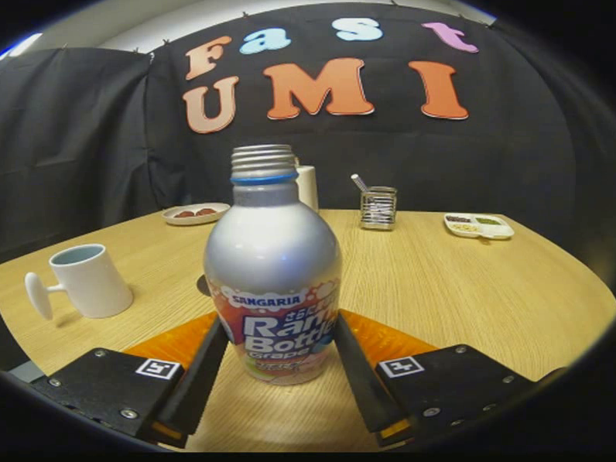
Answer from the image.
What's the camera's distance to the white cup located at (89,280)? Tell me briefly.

Its depth is about 18.1 cm.

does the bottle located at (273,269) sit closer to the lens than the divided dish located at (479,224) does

Yep

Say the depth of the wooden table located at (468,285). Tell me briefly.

It's about 26.5 cm away.

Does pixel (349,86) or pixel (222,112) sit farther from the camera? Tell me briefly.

I'd go with pixel (222,112).

